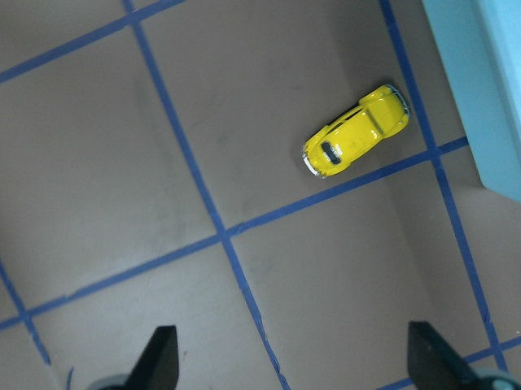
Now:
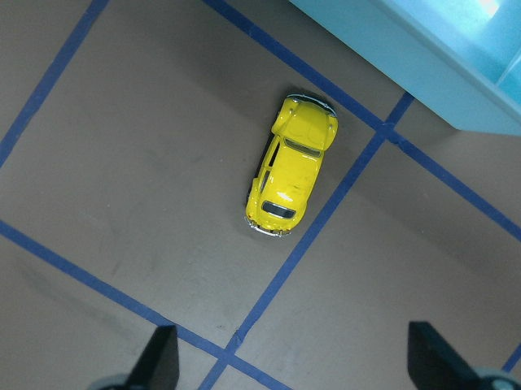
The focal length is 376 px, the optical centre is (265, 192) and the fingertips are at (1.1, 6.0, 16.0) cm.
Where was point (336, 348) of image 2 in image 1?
[298, 285]
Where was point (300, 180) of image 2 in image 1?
[359, 140]
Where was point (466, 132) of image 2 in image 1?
[490, 191]
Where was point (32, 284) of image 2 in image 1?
[136, 97]
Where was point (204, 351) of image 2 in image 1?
[212, 221]
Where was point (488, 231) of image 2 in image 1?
[457, 274]
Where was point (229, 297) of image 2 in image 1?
[253, 196]
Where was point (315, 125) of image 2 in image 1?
[391, 114]
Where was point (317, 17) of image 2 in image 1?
[441, 49]
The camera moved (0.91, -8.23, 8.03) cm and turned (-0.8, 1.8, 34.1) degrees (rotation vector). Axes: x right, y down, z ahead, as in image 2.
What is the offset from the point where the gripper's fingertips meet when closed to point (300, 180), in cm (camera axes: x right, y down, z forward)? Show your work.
In image 1: (359, 140)
Lens distortion: small
Corrected for the turn = (359, 140) rotated by (0.8, -1.8, -34.1) degrees = (301, 95)
Shift in y = 95 - 180 = -85 px
Pixels from centre = 95 - 192 = -97 px
Depth = (focal length * move down - pixels from centre * move ahead) / shift = (376 * (-8.23) - (-97) * 8.03) / (-85) = (-3094.48 - (-778.91)) / (-85) = -2315.57 / (-85) = 27.2 cm
Right of the camera = (x - centre x) * depth / focal length = (300 - 265) * 27.2 / 376 = 2.5 cm
Down from the camera = (y - centre y) * depth / focal length = (180 - 192) * 27.2 / 376 = -0.9 cm
Offset = (right, down, depth) - fingertips = (2.5, -0.9, 27.2) - (1.1, 6.0, 16.0) = (1.4, -6.9, 11.2) cm
If I closed now, would that point be between the fingertips? no
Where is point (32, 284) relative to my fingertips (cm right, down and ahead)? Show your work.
In image 1: (136, 97)
Lens distortion: small
Corrected for the turn = (136, 97) rotated by (0.8, -1.8, -34.1) degrees = (90, 184)
Shift in y = 184 - 284 = -100 px
Pixels from centre = 184 - 192 = -8 px
Depth = (focal length * move down - pixels from centre * move ahead) / shift = (376 * (-8.23) - (-8) * 8.03) / (-100) = (-3094.48 - (-64.24)) / (-100) = -3030.24 / (-100) = 30.3 cm
Right of the camera: about -18.9 cm
Down from the camera: about 7.5 cm
Offset = (right, down, depth) - fingertips = (-18.9, 7.5, 30.3) - (1.1, 6.0, 16.0) = (-20.0, 1.5, 14.3) cm
If I closed now, would that point be between the fingertips? no
